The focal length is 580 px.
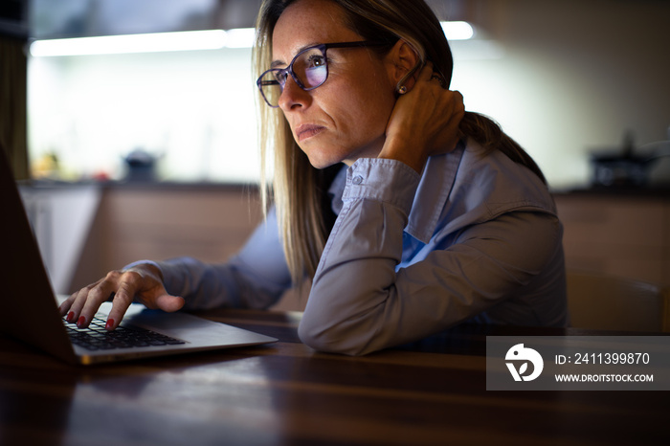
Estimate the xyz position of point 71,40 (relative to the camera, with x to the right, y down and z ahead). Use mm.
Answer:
(-1635, -1131, 3602)

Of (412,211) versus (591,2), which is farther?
(591,2)

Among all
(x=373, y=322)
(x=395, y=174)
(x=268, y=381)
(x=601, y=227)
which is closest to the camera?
(x=268, y=381)

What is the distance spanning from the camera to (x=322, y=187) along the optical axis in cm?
125

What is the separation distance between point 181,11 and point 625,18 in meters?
2.51

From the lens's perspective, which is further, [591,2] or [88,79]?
[88,79]

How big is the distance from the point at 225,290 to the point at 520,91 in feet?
9.20

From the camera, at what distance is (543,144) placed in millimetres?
3430

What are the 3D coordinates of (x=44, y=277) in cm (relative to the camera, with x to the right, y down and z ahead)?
(-27, 5, 54)

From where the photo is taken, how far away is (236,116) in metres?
3.84

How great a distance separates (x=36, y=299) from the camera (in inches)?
22.6

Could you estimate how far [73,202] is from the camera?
3.16 meters

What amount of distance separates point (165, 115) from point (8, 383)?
362cm

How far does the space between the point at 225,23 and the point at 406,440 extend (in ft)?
10.5

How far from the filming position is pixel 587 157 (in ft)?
11.0

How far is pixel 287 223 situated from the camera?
121 cm

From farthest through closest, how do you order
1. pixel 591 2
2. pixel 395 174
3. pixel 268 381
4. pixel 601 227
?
pixel 591 2 → pixel 601 227 → pixel 395 174 → pixel 268 381

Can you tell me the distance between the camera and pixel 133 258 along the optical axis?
3264 mm

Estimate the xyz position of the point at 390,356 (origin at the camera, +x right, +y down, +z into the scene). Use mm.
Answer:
(65, 158, 688)

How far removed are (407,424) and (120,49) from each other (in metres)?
3.75

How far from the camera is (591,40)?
10.8ft

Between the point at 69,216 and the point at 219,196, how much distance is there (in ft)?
2.76

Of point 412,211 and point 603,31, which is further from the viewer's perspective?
point 603,31
